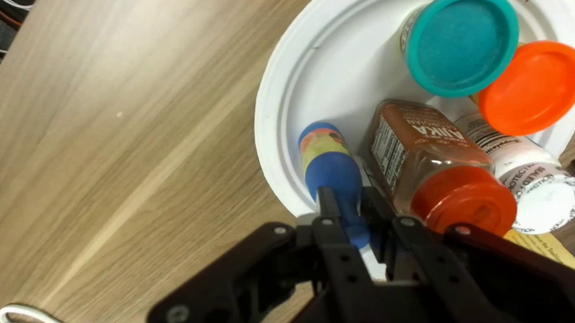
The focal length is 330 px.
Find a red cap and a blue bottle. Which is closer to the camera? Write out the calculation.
Red cap: pixel (466, 199), depth ~ 14.4 cm
Blue bottle: pixel (332, 168), depth ~ 17.9 cm
Compare the depths: 14.4 < 17.9
Answer: red cap
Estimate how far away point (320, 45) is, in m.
0.203
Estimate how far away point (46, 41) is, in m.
0.211
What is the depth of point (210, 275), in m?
0.096
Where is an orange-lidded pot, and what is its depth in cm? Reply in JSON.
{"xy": [530, 87], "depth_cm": 17.4}
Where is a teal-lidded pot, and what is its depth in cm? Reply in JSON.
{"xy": [463, 47], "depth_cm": 16.2}
